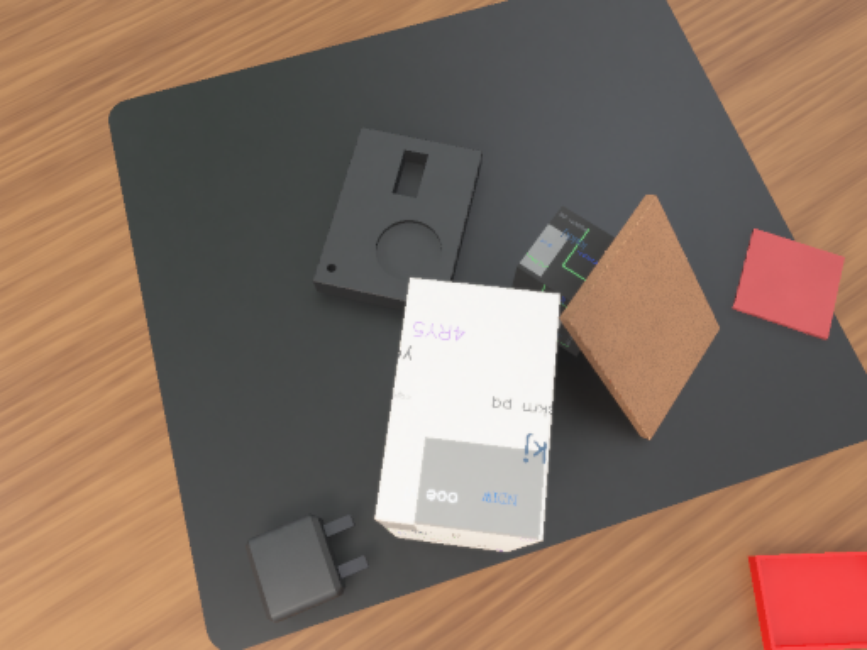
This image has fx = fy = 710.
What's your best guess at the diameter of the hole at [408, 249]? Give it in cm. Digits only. 3.9
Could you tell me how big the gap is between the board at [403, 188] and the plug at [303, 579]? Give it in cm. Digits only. 12.2
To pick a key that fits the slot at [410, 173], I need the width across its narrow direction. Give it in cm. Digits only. 1.5
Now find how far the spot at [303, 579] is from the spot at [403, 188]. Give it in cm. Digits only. 23.8
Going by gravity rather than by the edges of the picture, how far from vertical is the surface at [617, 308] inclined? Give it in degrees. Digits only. 40
